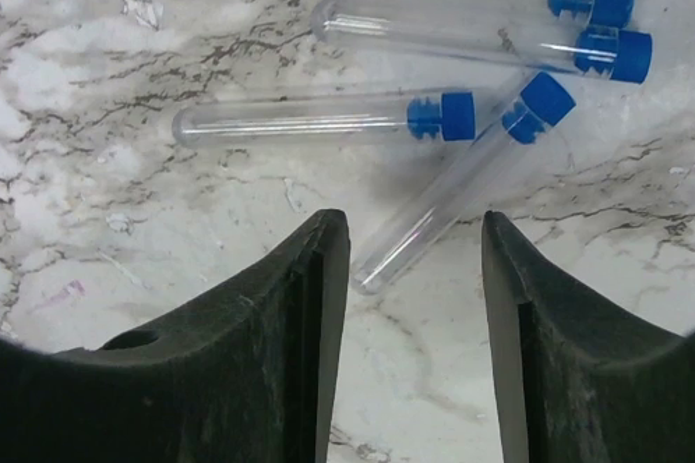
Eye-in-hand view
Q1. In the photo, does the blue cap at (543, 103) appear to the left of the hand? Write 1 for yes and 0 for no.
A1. 0

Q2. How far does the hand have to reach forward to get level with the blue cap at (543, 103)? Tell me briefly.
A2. Roughly 2.7 centimeters.

